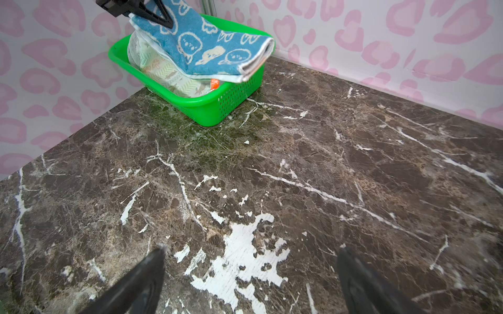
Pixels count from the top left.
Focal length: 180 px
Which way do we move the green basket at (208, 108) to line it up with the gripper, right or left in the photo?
Right.
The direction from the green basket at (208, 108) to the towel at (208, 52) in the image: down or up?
Up.
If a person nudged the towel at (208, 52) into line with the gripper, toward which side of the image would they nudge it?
Right.
